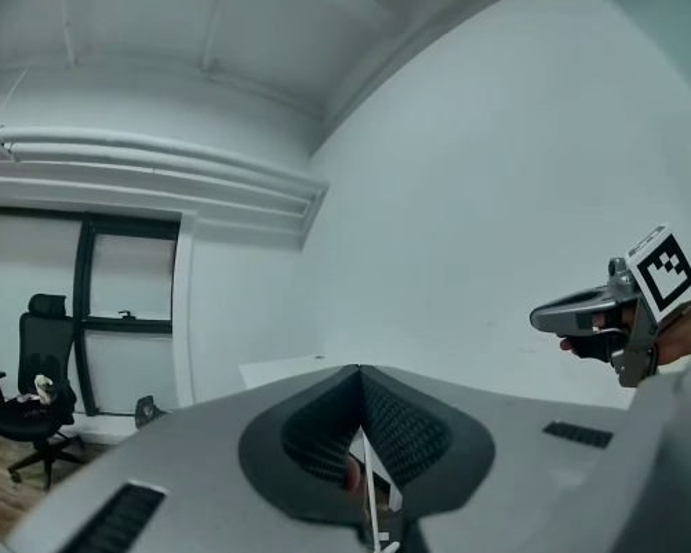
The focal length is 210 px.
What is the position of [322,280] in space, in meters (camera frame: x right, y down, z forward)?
(-0.179, 0.032, 1.588)

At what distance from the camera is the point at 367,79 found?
141.2 cm

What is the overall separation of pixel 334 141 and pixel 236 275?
139.1cm

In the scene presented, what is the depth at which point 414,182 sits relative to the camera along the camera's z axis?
891 millimetres

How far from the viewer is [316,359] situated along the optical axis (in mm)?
1340

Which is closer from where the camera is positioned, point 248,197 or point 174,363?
point 174,363

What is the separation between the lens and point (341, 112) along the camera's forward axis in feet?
5.716

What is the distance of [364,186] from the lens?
1.203 meters

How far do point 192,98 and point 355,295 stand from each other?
221.8 centimetres

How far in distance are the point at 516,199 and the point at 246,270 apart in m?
1.832

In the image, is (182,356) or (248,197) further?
(248,197)

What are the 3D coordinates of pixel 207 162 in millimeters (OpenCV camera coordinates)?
(-970, -778, 1197)

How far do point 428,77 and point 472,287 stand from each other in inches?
43.62

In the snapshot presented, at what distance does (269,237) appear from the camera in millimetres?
1820

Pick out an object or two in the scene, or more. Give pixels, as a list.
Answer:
- broom (373,506)

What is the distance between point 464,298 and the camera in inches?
27.10

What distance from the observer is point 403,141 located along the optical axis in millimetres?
948

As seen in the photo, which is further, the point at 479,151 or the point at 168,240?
the point at 168,240
